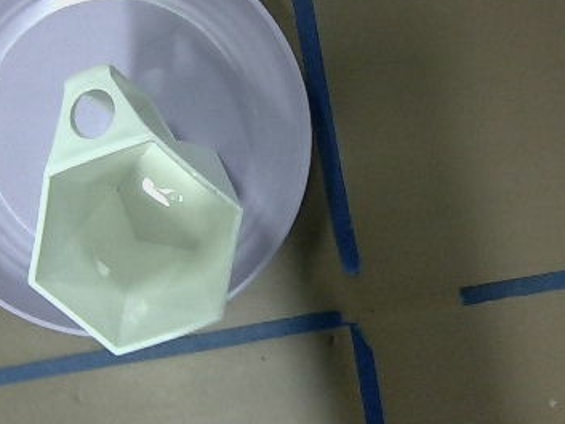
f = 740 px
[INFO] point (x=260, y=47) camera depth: 36 centimetres.
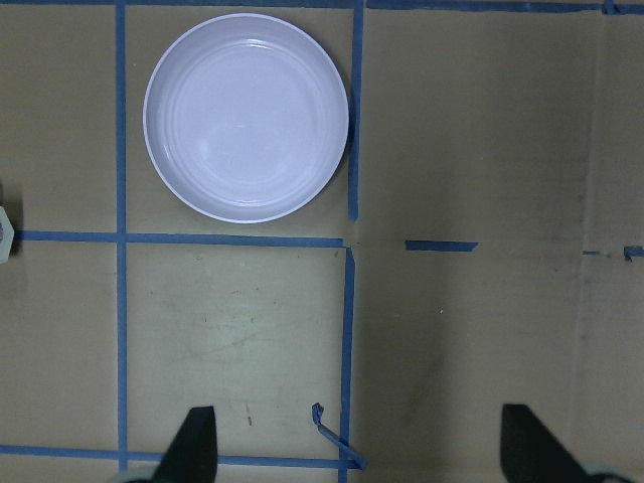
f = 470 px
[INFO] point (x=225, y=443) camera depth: 51 centimetres.
